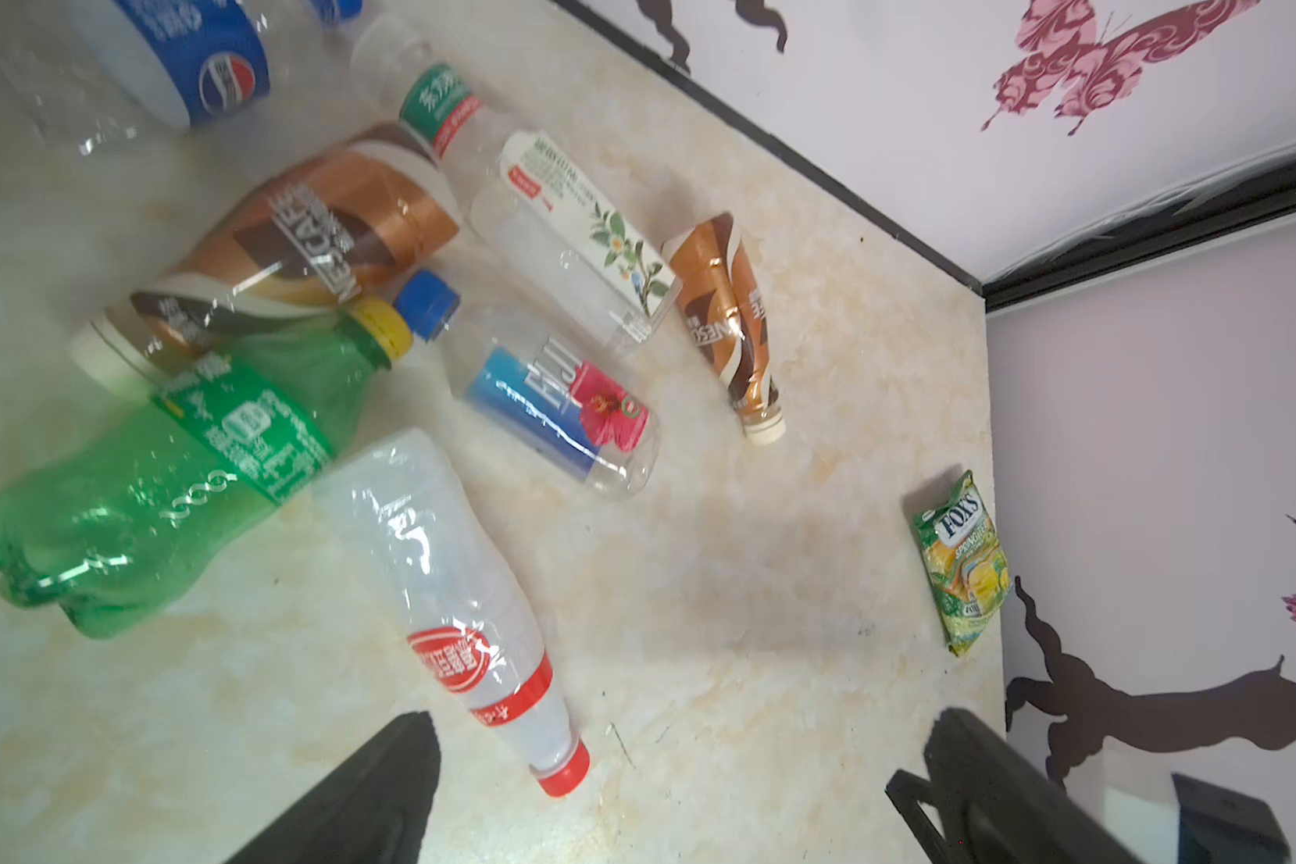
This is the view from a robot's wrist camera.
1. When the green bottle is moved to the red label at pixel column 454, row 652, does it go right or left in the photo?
right
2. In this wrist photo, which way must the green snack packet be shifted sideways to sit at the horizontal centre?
left
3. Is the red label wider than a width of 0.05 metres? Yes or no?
no
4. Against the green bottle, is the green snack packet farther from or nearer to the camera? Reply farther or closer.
farther
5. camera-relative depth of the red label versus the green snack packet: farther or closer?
closer
